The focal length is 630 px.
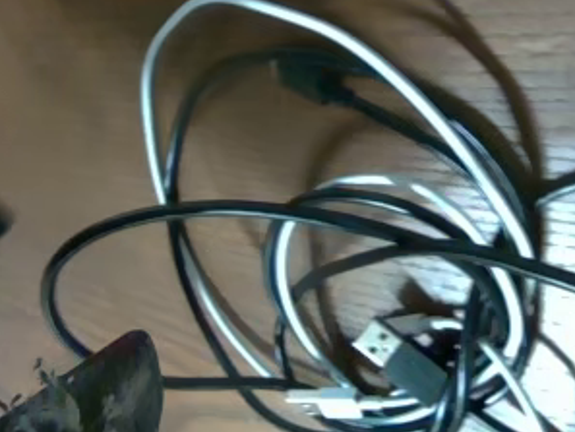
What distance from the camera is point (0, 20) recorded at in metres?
0.31

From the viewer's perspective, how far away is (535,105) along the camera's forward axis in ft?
0.55

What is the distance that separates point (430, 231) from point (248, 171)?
0.252 feet

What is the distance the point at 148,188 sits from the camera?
283 millimetres

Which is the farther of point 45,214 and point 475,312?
point 45,214

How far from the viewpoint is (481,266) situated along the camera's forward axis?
189mm

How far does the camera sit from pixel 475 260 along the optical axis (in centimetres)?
18.8

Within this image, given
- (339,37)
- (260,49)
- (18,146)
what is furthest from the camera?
(18,146)

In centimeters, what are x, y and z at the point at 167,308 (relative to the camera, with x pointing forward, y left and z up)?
(30.4, 5.3, -4.2)

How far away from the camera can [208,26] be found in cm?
23.0

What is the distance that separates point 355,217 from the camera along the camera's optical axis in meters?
0.21

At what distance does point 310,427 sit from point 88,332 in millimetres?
144

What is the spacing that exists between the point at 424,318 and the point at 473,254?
0.04 metres

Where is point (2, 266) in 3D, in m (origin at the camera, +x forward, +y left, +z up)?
(0.386, 0.159, -0.027)

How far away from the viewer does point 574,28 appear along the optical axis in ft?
0.50

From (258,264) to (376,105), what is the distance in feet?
0.29

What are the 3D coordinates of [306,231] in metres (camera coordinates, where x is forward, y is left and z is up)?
(0.236, -0.008, -0.005)

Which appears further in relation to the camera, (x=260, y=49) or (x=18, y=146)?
(x=18, y=146)

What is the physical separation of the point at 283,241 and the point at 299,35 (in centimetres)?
7.7

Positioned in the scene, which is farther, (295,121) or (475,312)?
(295,121)

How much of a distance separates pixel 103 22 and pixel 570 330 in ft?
0.70

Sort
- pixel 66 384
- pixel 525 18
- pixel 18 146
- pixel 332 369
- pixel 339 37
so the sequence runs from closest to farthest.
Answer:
pixel 66 384
pixel 525 18
pixel 339 37
pixel 332 369
pixel 18 146

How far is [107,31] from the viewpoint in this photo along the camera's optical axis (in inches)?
10.41
